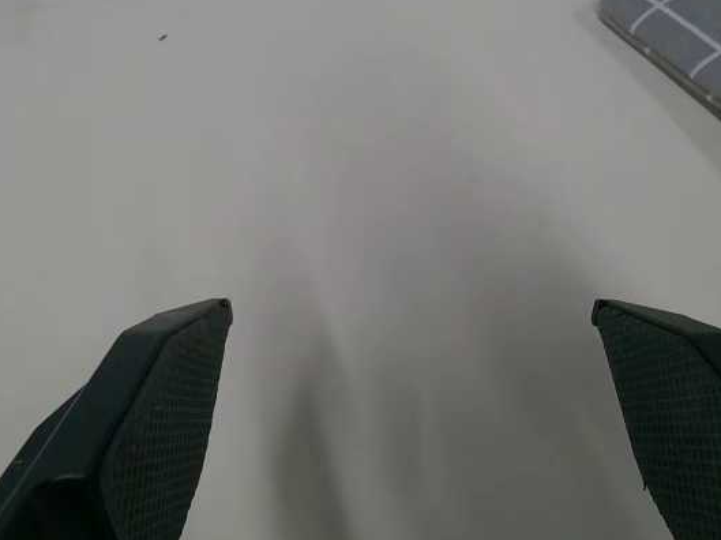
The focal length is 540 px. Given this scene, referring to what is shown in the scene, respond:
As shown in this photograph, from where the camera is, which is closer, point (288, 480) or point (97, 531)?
point (97, 531)

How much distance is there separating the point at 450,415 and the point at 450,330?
2.3cm

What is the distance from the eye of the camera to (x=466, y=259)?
154 mm

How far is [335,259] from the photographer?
0.520 ft

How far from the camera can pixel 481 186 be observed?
170mm

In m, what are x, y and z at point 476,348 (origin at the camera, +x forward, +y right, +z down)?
(0.137, 0.029, 0.020)

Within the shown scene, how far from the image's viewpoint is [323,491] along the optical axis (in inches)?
4.79

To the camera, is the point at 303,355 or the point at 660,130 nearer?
the point at 303,355

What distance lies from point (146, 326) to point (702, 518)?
0.080 m

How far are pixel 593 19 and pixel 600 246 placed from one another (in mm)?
118

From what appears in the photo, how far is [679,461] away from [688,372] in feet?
0.042

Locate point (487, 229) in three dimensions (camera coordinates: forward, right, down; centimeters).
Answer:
(15.9, 3.7, -1.2)

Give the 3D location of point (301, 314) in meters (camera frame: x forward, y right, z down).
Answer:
(0.149, -0.016, 0.012)

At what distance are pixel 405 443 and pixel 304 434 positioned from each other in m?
0.024

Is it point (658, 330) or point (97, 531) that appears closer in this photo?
point (97, 531)

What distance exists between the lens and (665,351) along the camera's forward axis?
0.079 meters

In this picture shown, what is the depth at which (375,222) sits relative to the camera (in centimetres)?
16.5

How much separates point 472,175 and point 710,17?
0.108 metres

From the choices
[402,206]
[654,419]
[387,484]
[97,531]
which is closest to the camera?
[97,531]

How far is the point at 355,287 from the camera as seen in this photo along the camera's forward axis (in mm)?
152

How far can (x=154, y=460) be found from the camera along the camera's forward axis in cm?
6.7

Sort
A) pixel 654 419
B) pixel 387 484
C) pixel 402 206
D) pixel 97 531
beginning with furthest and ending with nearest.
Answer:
pixel 402 206 → pixel 387 484 → pixel 654 419 → pixel 97 531

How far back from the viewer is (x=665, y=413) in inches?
3.05
